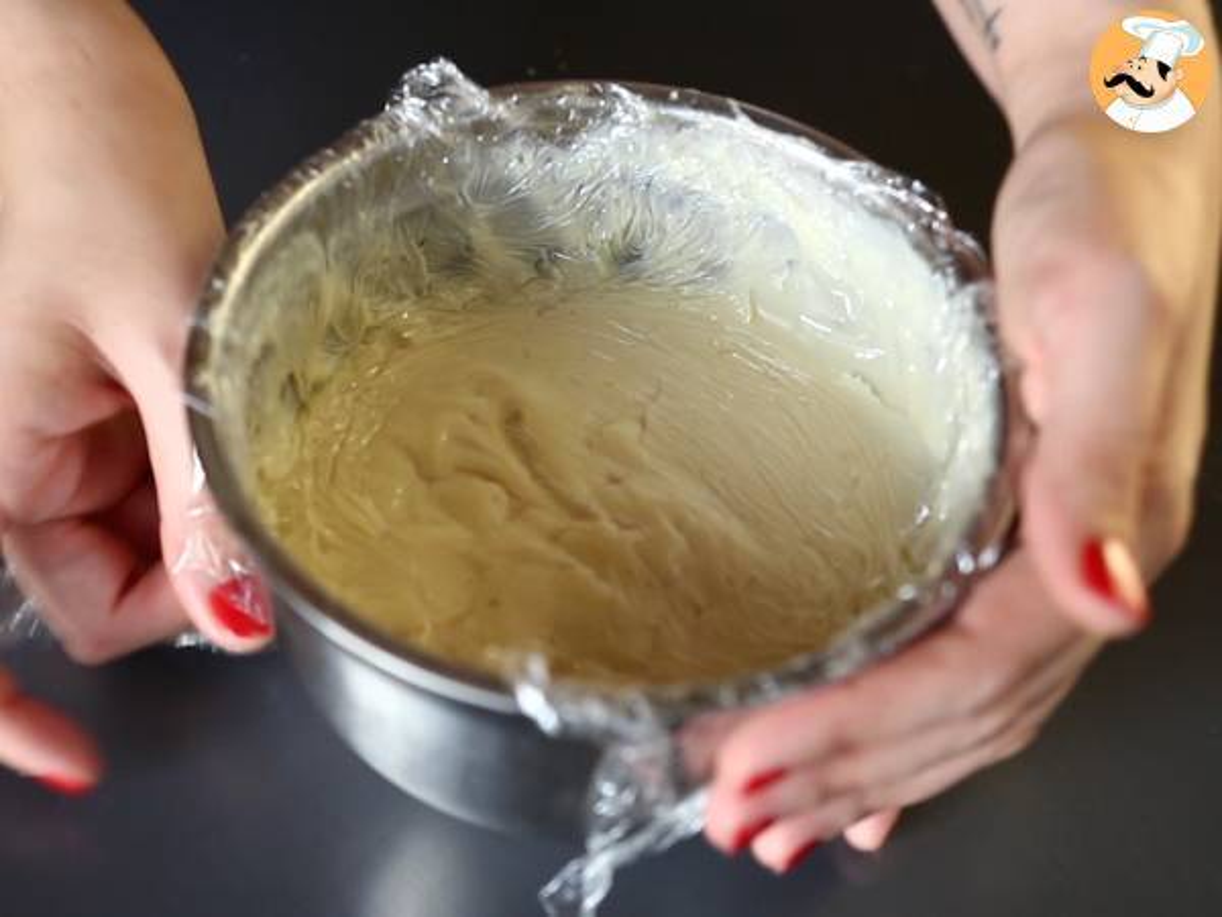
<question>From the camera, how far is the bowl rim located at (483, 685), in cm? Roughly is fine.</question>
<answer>The bowl rim located at (483, 685) sits about 46 centimetres away.</answer>
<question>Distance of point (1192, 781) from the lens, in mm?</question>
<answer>I'd say 590 millimetres.</answer>
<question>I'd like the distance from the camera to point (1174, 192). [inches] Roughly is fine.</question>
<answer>Roughly 21 inches from the viewpoint.</answer>
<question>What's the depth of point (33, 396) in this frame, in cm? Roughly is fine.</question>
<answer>Somewhere near 57 centimetres.</answer>
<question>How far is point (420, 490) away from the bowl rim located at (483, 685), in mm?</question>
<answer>~142 millimetres</answer>
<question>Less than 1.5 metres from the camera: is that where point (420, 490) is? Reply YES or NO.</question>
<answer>YES</answer>
